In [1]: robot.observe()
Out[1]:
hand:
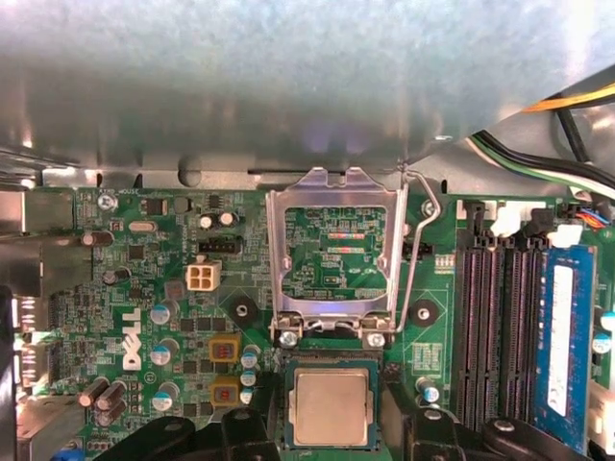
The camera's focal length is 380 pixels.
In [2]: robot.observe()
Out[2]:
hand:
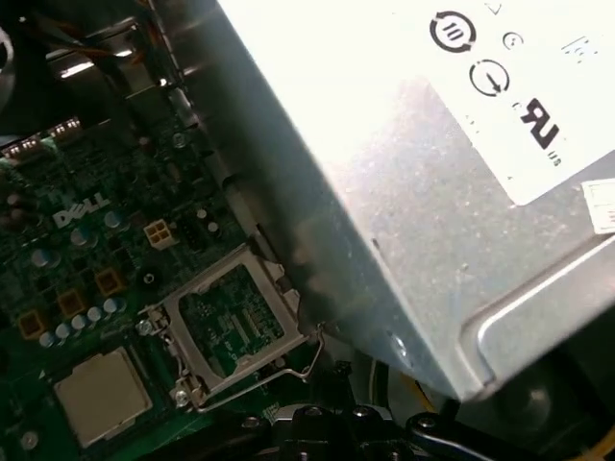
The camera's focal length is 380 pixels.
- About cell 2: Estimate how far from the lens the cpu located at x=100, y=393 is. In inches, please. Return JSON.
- {"estimate_in": 6.4}
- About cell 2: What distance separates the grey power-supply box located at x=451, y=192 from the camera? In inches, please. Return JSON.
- {"estimate_in": 1.9}
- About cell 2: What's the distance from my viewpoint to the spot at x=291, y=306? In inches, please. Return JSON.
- {"estimate_in": 6.2}
